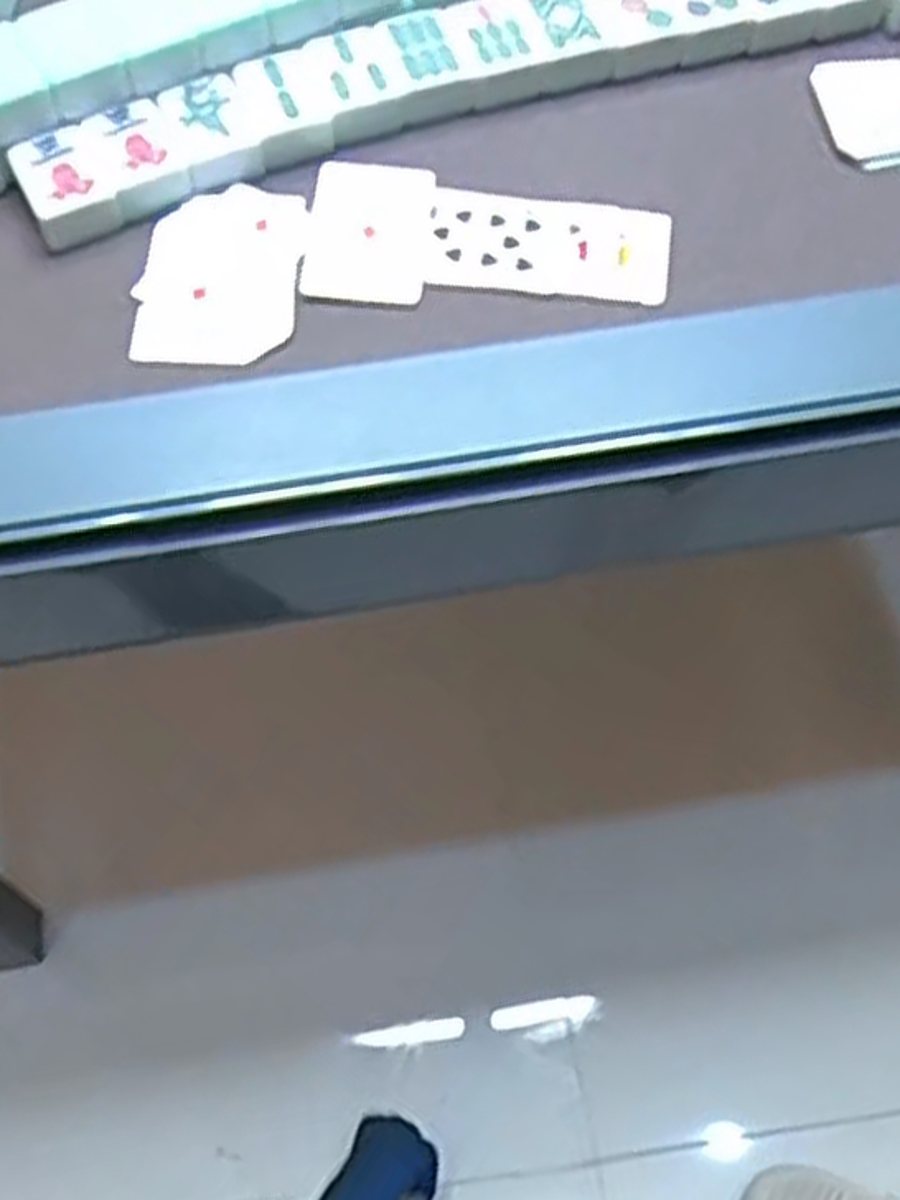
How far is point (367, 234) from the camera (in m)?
0.62
